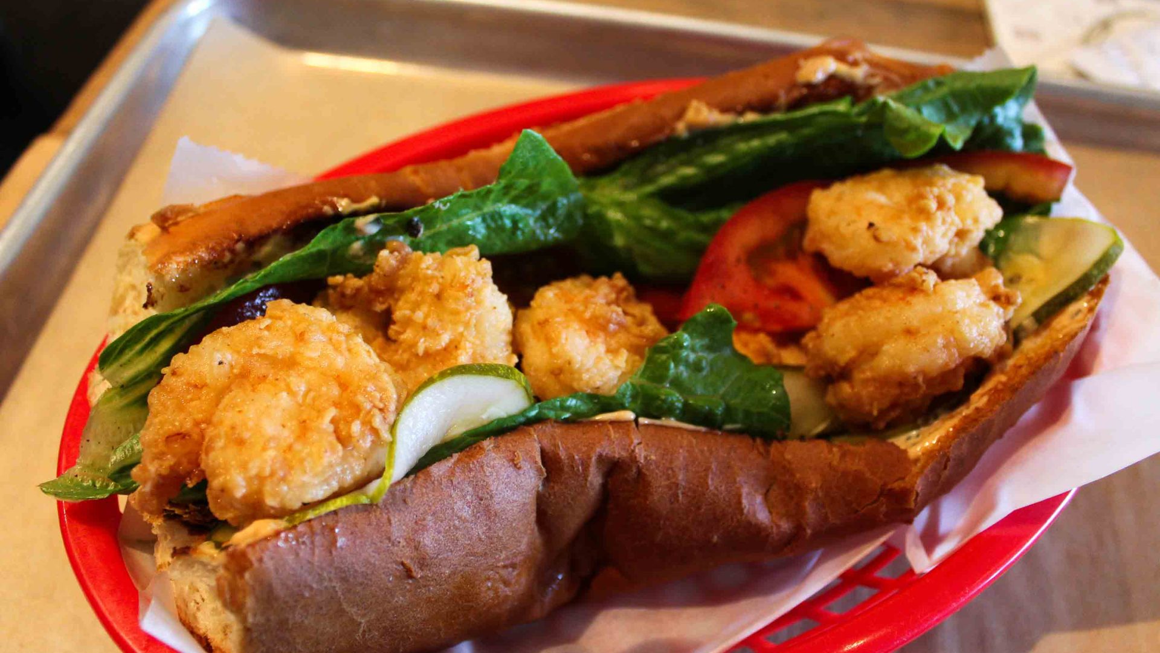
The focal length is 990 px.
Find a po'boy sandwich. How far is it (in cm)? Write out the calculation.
Position in the image: (586, 350)
Opposite edges: (50, 488), (1105, 228)
Size in the image = √((1105 - 50)² + (488 - 228)²) = 1087 px
Physical size ≈ 23.4 cm
Distance = focal length · physical size / size in the image = 990 · 23.4 / 1087 = 21.3 cm
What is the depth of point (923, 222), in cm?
22.3
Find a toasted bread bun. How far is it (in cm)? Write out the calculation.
Position in the image: (583, 517)
Opposite edges: (180, 615), (1071, 357)
Size in the image = √((1071 - 180)² + (615 - 357)²) = 928 px
Physical size ≈ 19.1 cm
Distance = focal length · physical size / size in the image = 990 · 19.1 / 928 = 20.4 cm
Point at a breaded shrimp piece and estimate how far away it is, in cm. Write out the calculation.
Position in the image: (267, 416)
Opposite edges: (132, 472), (390, 372)
Size in the image = √((390 - 132)² + (472 - 372)²) = 277 px
Physical size ≈ 5.0 cm
Distance = focal length · physical size / size in the image = 990 · 5.0 / 277 = 17.9 cm
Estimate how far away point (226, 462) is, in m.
0.169
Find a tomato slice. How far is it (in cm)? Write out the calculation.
Position in the image: (767, 267)
Opposite edges: (686, 318), (825, 184)
Size in the image = √((825 - 686)² + (318 - 184)²) = 193 px
Physical size ≈ 4.7 cm
Distance = focal length · physical size / size in the image = 990 · 4.7 / 193 = 24.1 cm
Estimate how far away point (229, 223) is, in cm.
20.8
